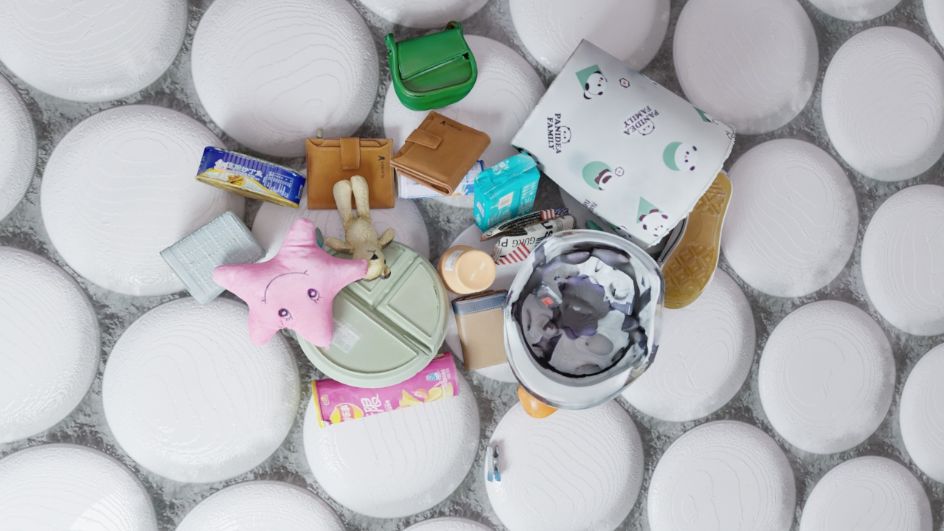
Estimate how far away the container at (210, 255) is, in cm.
95.7
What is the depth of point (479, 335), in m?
1.036
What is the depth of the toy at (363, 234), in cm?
97.8
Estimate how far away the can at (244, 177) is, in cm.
97.1
